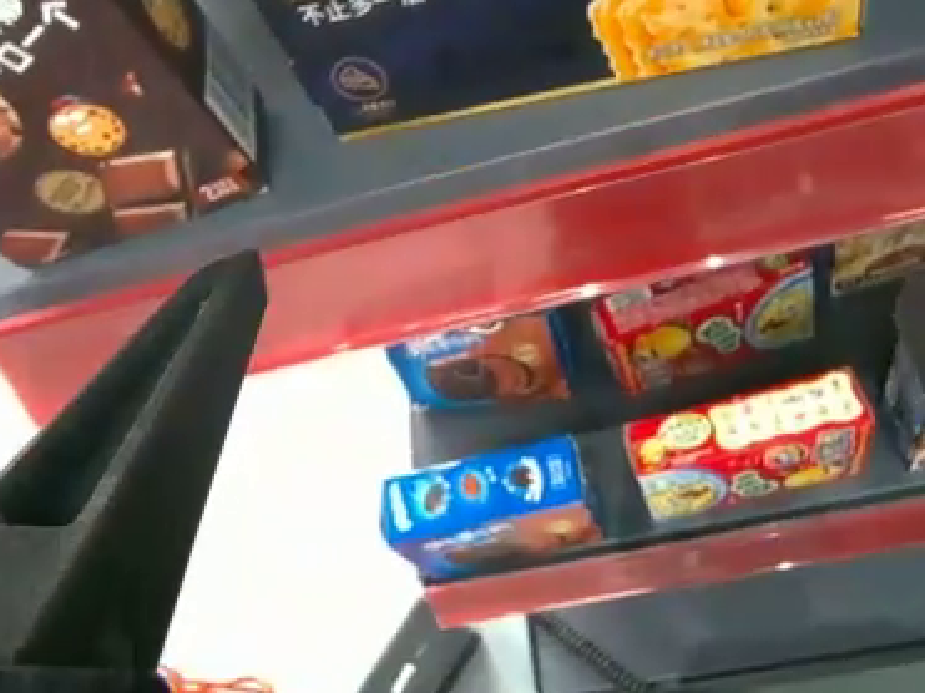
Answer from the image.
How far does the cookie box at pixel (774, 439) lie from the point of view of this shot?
49.2 cm.
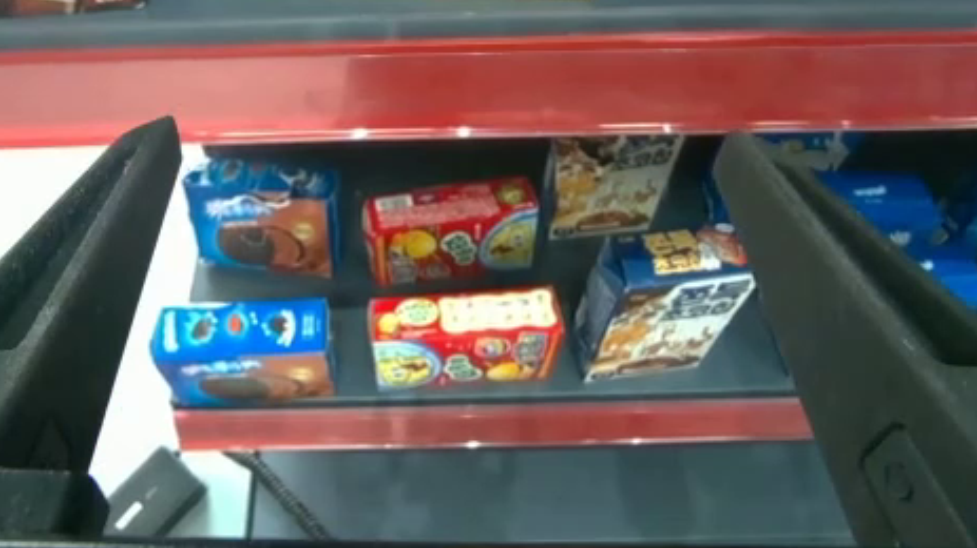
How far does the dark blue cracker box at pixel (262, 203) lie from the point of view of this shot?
58.6 cm.
